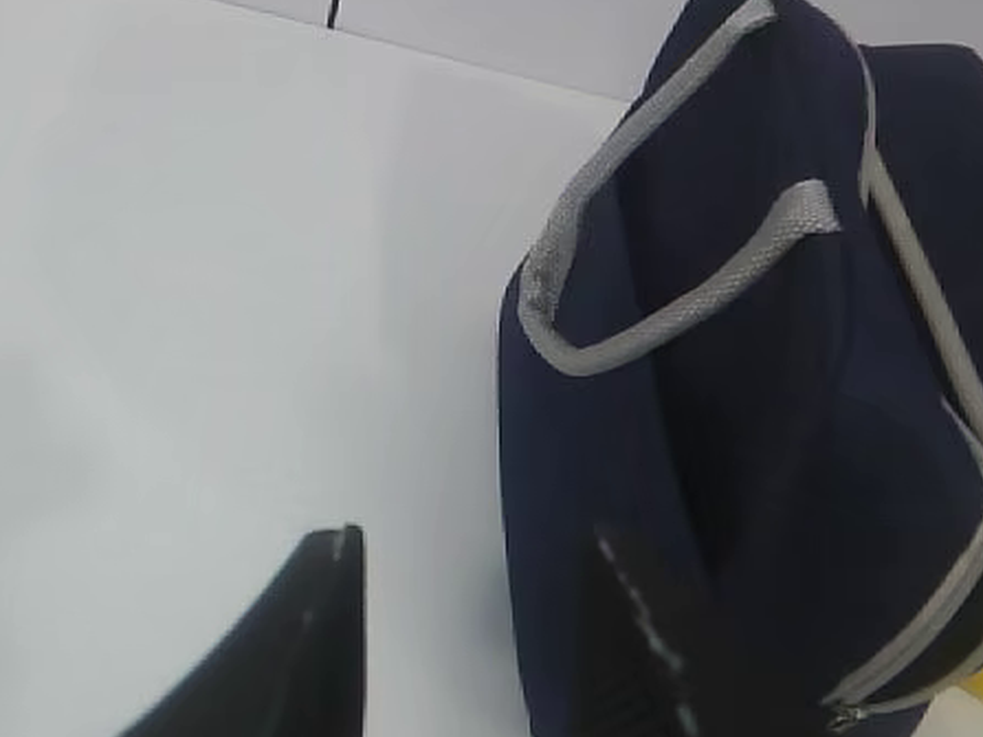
range to the bag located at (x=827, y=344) from gripper tips: 178 millimetres.
